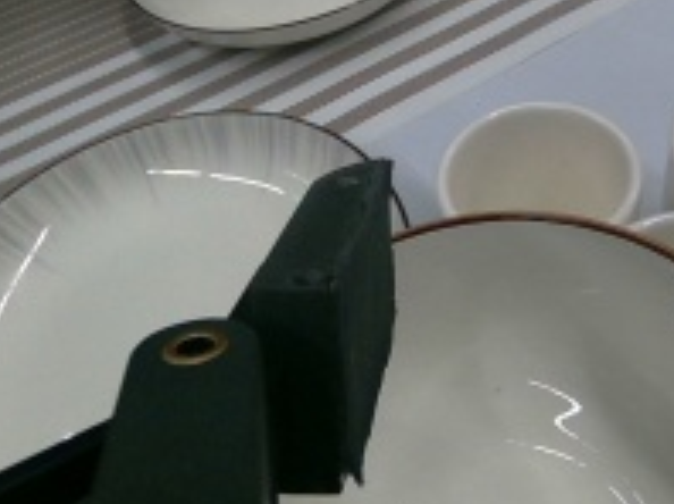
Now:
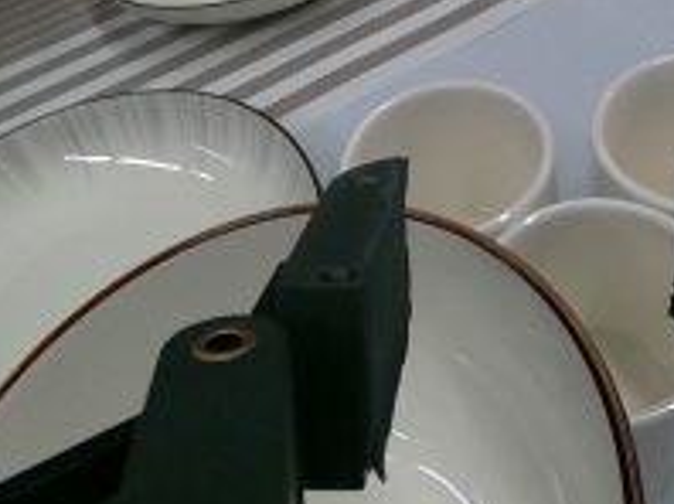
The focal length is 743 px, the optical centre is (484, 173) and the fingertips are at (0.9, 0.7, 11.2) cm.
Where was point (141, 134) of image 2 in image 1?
[206, 153]
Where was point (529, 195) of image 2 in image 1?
[624, 210]
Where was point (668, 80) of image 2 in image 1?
out of view
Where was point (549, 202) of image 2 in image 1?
[644, 216]
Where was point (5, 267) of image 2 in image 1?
[77, 286]
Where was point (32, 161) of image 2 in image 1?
[98, 181]
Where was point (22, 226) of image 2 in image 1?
[90, 245]
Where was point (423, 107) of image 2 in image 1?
[513, 126]
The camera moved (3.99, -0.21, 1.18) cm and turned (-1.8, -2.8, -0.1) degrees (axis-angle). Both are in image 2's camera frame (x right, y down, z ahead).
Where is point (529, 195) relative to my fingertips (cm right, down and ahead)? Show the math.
Match in image 1: (624, 210)
Lens distortion: small
Corrected for the turn = (624, 210) rotated by (1.8, 2.8, 0.1) degrees = (662, 187)
Parallax in x = 662 - 529 = 133 px
Pixels from centre = 662 - 484 = 178 px
Depth = (focal length * move right - pixels from centre * move ahead) / parallax = (743 * 3.99 - 178 * 1.18) / 133 = (2964.57 - 210.04) / 133 = 2754.53 / 133 = 20.7 cm
Right of the camera = (x - centre x) * depth / focal length = (529 - 484) * 20.7 / 743 = 1.3 cm
Down from the camera = (y - centre y) * depth / focal length = (195 - 173) * 20.7 / 743 = 0.6 cm
Offset = (right, down, depth) - fingertips = (1.3, 0.6, 20.7) - (0.9, 0.7, 11.2) = (0.4, -0.1, 9.5) cm
Between the fingers? no
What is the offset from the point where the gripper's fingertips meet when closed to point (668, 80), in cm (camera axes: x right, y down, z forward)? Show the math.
Match in image 1: out of view, so can't triangulate
Depth by eye ≈ 23.1 cm
Right of the camera = (x - centre x) * depth / focal length = (668 - 484) * 23.1 / 743 = 5.7 cm
Down from the camera = (y - centre y) * depth / focal length = (80 - 173) * 23.1 / 743 = -2.9 cm
Offset = (right, down, depth) - fingertips = (5.7, -2.9, 23.1) - (0.9, 0.7, 11.2) = (4.8, -3.6, 11.9) cm
Between the fingers? no
